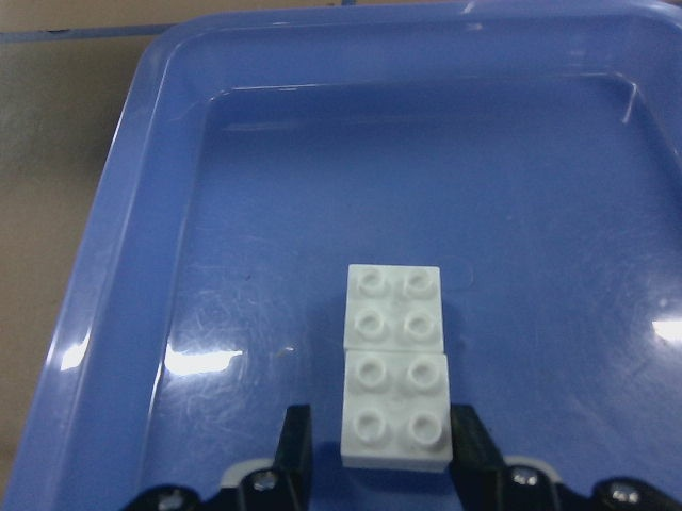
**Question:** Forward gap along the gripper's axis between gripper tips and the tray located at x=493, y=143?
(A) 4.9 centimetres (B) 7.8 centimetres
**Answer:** B

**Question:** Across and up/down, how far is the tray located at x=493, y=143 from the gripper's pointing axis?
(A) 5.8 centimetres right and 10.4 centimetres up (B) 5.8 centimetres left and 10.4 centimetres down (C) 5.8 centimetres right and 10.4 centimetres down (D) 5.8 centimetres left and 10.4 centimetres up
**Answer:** A

